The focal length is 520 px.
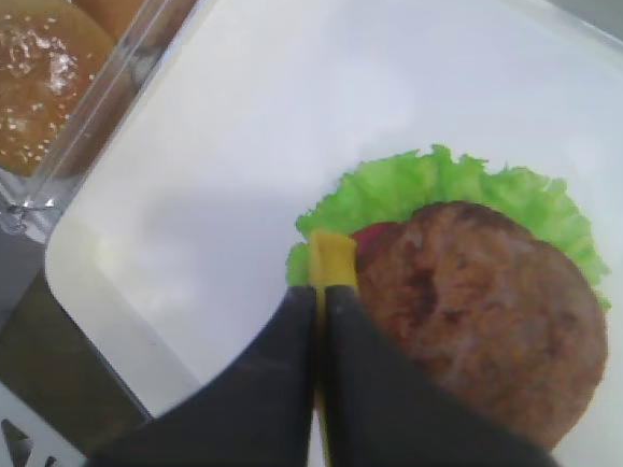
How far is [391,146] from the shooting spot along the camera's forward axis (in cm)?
23.1

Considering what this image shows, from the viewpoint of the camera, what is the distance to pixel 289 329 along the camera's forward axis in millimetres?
95

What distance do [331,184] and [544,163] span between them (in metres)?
0.090

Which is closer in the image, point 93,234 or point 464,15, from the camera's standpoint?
point 464,15

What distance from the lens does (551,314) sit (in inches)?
6.52

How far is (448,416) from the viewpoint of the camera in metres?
0.066

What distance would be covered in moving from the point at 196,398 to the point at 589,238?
0.158 m

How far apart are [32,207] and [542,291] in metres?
0.230

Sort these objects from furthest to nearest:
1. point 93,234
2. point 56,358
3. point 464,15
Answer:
point 56,358, point 93,234, point 464,15

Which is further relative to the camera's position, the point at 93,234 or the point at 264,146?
the point at 93,234

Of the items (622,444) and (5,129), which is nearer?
(622,444)

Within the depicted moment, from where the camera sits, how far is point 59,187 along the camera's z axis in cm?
26.3

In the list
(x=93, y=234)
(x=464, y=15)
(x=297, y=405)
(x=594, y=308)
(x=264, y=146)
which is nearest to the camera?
(x=297, y=405)

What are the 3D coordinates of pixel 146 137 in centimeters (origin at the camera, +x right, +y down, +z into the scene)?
(-8.7, -5.1, 27.9)

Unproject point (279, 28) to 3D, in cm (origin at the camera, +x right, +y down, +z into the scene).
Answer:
(-1.6, -10.1, 25.7)

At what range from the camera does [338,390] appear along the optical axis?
0.082 metres

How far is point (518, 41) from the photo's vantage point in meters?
0.214

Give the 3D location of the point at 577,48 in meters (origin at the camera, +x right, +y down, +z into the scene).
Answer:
(0.105, -0.073, 0.205)

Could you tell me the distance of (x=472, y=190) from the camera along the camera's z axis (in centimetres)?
19.2

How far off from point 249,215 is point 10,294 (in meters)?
1.219

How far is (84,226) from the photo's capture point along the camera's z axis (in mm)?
283

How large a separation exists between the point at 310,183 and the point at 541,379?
127 millimetres

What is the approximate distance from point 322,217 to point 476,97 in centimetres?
8.2
